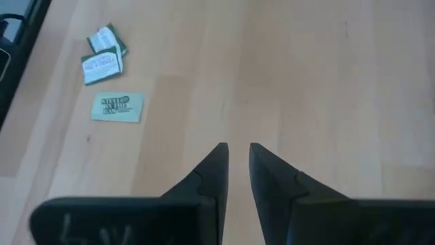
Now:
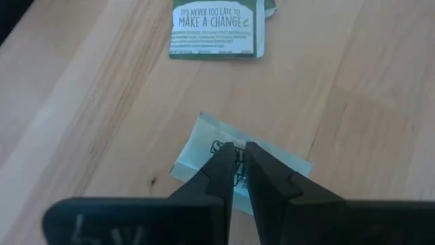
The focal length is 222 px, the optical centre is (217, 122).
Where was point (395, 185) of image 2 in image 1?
[179, 116]
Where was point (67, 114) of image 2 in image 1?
[59, 130]
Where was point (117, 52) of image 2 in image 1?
[73, 103]
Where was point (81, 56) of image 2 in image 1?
[60, 108]
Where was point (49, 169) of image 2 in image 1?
[56, 151]
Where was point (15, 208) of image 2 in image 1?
[47, 168]
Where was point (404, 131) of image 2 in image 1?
[180, 96]
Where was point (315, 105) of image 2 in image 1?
[146, 97]
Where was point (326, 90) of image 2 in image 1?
[150, 91]
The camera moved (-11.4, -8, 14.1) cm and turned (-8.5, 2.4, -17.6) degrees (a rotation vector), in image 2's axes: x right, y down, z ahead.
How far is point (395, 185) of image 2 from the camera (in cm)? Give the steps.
In image 1: (179, 116)
Lens distortion: small
Without the rotation = (179, 116) rotated by (8.5, -2.4, 17.6) degrees = (177, 70)
Disparity in x = 177 − 395 = -218 px
Pixels from centre = 177 − 217 = -40 px
Depth = (focal length × move right − pixels from centre × move ahead) / disparity = (222 × (-11.4) − (-40) × 14.1) / (-218) = (-2530.8 − (-564)) / (-218) = -1966.8 / (-218) = 9.0 cm
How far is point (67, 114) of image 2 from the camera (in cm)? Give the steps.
In image 1: (59, 130)
Lens distortion: small
Without the rotation = (59, 130) rotated by (8.5, -2.4, 17.6) degrees = (51, 45)
Disparity in y = 45 − 114 = -69 px
Pixels from centre = 45 − 122 = -77 px
Depth = (focal length × move down − pixels from centre × move ahead) / disparity = (222 × (-8) − (-77) × 14.1) / (-69) = (-1776 − (-1085.7)) / (-69) = -690.3 / (-69) = 10.0 cm
